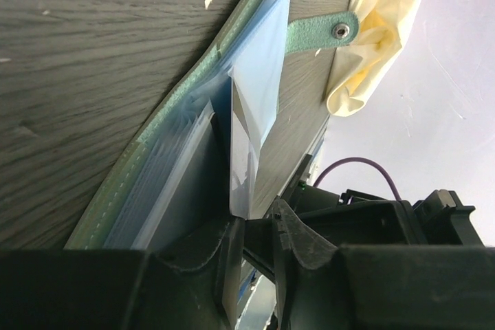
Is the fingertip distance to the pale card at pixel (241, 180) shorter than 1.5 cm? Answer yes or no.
no

